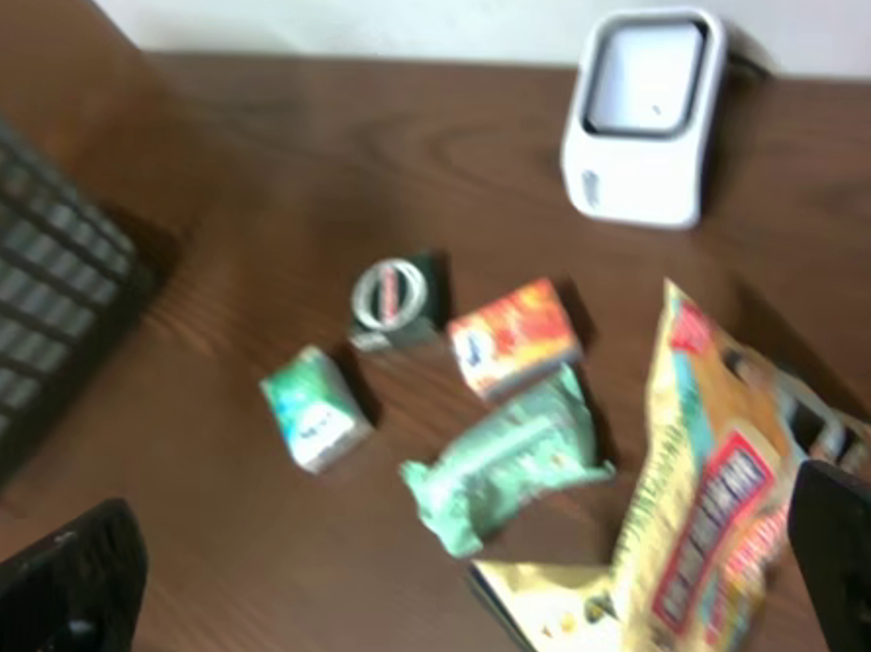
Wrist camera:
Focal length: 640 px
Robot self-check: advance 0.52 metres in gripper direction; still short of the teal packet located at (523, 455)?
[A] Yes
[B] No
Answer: [B]
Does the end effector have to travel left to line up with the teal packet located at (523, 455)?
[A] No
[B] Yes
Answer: [A]
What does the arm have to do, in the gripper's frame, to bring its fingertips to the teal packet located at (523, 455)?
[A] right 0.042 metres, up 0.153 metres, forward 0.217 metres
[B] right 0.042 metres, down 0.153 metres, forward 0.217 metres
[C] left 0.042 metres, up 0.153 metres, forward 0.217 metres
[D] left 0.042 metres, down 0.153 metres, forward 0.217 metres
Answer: [B]
